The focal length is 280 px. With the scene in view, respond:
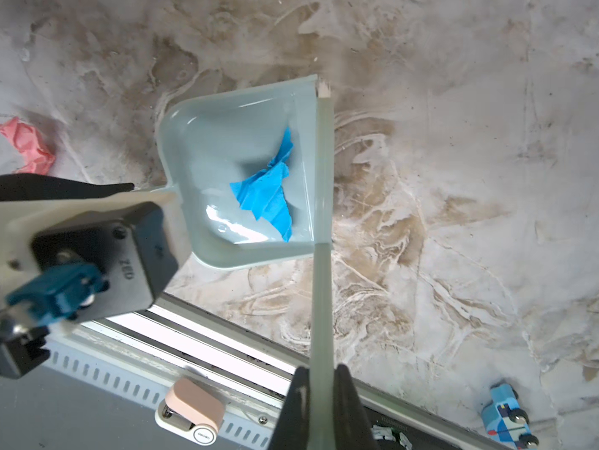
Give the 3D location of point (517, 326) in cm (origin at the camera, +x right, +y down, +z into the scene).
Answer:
(20.9, 9.1, 25.9)

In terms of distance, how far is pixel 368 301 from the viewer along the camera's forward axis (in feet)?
0.870

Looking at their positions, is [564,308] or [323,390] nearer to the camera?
[323,390]

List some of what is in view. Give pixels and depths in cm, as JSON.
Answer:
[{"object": "brush", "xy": [322, 318], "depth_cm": 10.0}]

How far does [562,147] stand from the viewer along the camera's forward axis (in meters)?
0.203

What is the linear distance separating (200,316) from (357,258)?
165 mm

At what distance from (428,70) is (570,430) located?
39.1 cm

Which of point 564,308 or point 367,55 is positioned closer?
point 367,55

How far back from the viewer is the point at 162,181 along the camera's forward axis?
24.5cm

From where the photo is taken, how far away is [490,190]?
0.220 meters

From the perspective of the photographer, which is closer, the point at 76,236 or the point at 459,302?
the point at 76,236

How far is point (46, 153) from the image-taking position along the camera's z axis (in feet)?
0.785

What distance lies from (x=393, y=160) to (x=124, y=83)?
0.692 ft

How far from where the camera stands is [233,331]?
11.67 inches

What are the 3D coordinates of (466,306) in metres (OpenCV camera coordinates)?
(0.157, 0.071, 0.257)

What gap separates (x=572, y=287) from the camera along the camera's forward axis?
240 mm

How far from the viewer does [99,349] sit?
31.3cm

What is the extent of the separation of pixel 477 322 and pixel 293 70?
266 mm
